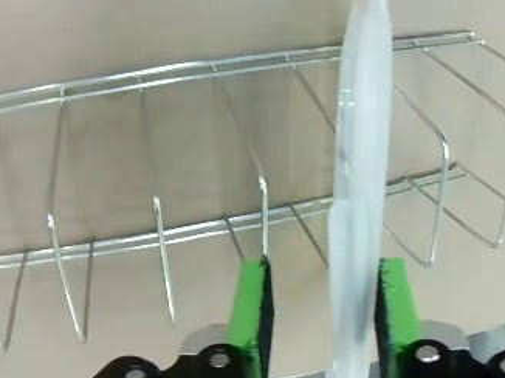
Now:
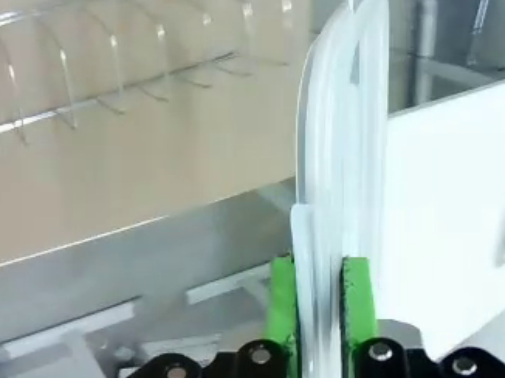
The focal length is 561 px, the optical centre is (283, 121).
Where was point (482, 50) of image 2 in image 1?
out of view
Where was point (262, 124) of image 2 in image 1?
[490, 261]
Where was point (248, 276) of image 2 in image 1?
hidden
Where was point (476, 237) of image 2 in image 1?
out of view
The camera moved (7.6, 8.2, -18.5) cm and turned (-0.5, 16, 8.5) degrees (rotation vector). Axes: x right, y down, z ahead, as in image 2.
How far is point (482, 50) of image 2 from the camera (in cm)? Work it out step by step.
Same point in image 1: out of view, so can't triangulate
Estimated depth ≈ 227.1 cm
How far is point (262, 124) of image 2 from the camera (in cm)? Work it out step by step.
Same point in image 1: (490, 261)
Lens distortion: too large to triangulate
Estimated depth ≈ 60.1 cm
